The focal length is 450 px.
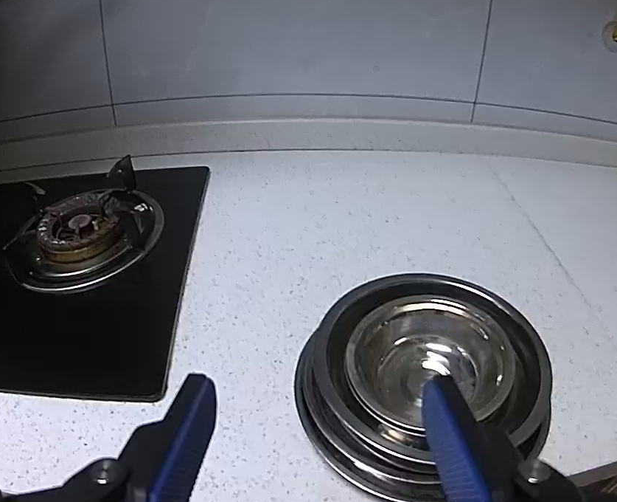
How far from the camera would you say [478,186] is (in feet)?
2.098

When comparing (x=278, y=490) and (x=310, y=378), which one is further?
(x=310, y=378)

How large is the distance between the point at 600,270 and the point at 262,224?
1.419ft

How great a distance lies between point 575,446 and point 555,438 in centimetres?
2.0

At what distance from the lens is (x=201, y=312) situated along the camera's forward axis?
424 mm

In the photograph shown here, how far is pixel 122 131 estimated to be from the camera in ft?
2.200

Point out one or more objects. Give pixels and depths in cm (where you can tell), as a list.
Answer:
- black gas hob [32,298]: 42.3 cm
- steel bowl [427,368]
- white speckled counter [327,224]: 54.6 cm

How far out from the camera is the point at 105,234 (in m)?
0.476

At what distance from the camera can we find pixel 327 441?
0.293m

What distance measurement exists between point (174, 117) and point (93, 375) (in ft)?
1.503

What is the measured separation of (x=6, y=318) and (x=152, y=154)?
1.252 ft

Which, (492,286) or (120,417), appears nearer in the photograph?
(120,417)

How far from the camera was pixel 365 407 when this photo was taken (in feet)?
0.984

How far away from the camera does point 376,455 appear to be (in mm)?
267

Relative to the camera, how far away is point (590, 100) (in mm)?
685

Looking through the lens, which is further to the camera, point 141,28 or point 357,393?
point 141,28

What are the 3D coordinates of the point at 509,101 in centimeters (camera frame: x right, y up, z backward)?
(34.0, 25.7, -68.9)

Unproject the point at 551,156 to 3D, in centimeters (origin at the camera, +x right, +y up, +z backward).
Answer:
(44.8, 17.8, -73.8)
